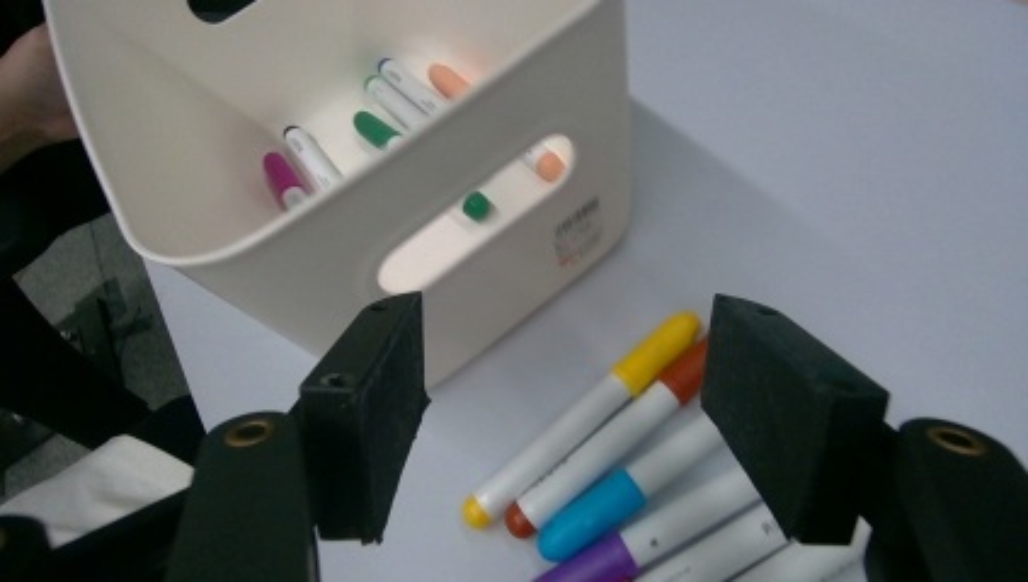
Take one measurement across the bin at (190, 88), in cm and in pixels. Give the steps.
Physical size ~ 19.3 cm
Edges: (107, 192), (629, 192)
Size in pixels = 629 - 107 = 522 px
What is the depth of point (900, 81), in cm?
29.3
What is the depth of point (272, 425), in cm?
6.8
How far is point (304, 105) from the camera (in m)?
0.371
